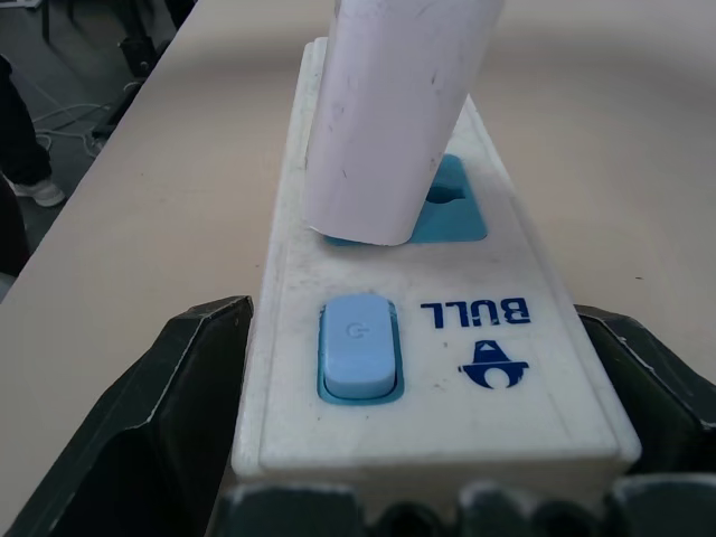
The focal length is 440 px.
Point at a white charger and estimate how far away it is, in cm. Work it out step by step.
Location: (398, 113)
Edges: (319, 98), (454, 125)
Apparent size = √((454 − 319)² + (125 − 98)²) = 138 px
Real size ≈ 2.2 cm
Distance from the camera = focal length × real size ÷ apparent size = 440 × 2.2 ÷ 138 = 7.0 cm
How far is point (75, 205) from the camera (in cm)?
16.9
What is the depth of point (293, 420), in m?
0.062
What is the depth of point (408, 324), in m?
0.076
